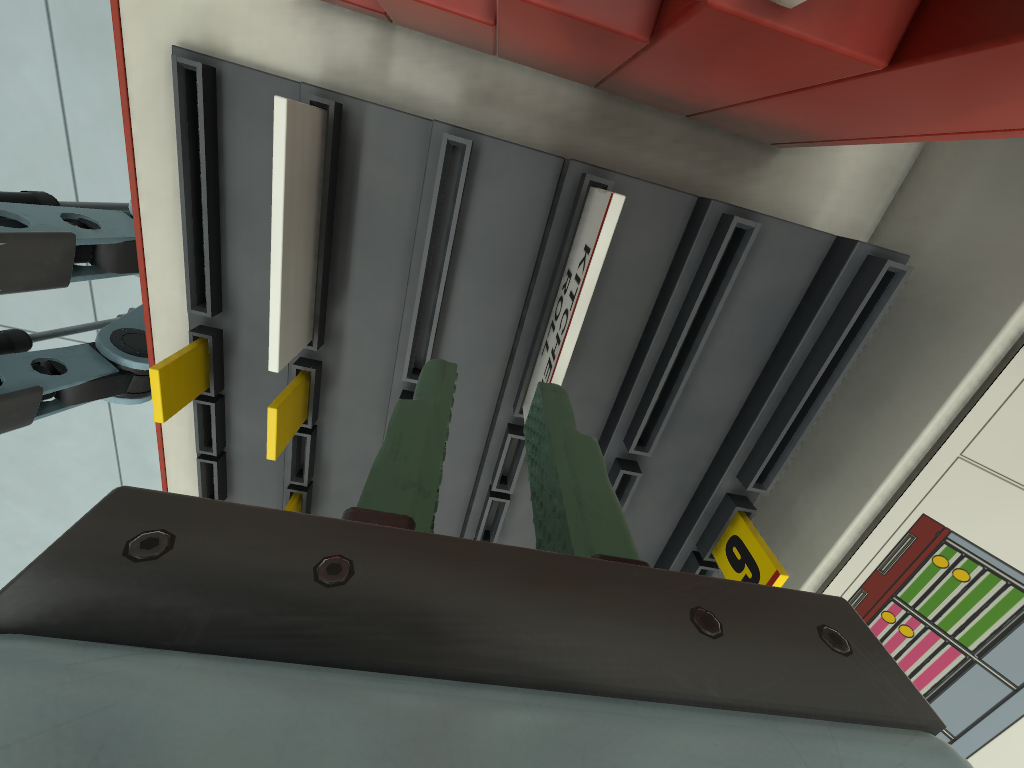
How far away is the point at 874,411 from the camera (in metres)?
0.25

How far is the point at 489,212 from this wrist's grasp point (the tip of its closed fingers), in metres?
0.12

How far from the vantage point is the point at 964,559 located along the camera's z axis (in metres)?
0.21

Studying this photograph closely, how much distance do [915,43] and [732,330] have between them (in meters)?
0.14

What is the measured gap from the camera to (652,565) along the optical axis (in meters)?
0.31

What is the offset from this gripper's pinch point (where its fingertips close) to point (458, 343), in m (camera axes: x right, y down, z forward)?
(-0.024, -0.028, 0.109)

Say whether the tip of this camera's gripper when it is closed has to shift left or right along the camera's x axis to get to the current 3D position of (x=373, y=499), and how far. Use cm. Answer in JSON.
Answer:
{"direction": "left", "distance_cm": 1.9}

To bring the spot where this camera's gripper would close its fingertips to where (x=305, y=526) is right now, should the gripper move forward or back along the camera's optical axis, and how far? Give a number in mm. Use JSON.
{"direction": "back", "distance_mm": 93}

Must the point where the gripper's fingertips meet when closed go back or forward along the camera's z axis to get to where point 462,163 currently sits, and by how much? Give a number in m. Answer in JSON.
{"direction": "forward", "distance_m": 0.057}

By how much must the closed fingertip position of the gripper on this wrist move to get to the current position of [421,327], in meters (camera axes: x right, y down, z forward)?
(-0.045, -0.037, 0.104)

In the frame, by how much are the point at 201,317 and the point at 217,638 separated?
0.961 feet

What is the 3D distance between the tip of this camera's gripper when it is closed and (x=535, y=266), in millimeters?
115

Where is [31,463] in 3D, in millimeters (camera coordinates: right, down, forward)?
(-1392, 230, 1297)

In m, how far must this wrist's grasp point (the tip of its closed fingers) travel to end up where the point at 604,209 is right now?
0.09

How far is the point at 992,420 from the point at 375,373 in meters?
0.31

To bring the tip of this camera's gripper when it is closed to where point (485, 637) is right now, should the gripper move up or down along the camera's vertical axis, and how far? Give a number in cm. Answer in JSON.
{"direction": "down", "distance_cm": 2.5}

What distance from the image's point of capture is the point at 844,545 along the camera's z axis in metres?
0.25

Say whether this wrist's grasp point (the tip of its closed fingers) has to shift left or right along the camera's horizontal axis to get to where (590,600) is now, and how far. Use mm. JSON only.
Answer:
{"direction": "right", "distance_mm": 17}

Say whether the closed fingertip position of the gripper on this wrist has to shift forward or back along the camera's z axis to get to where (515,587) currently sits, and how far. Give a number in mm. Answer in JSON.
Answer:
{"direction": "back", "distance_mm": 93}

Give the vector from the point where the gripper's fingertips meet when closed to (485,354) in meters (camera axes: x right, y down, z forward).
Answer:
(-0.009, -0.022, 0.113)
